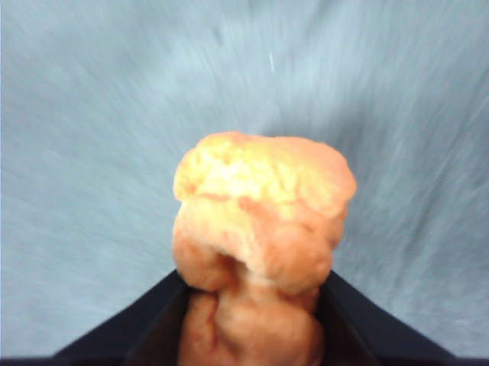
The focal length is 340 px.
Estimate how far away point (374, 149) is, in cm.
16.5
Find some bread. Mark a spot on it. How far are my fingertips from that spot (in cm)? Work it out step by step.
Where the fingertips would meet: at (253, 264), depth: about 12.3 cm
Bread: at (260, 222), depth: about 8.2 cm
Forward = object depth - fingertip depth = 8.2 - 12.3 = -4.1 cm
Right of the fingertips: about 0.1 cm
Down from the fingertips: about -2.0 cm
Distance = sqrt(forward^2 + right^2 + down^2) = sqrt((-4.1)^2 + 0.1^2 + (-2.0)^2) = 4.6 cm
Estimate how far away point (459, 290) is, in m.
0.15
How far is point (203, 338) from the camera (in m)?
0.09
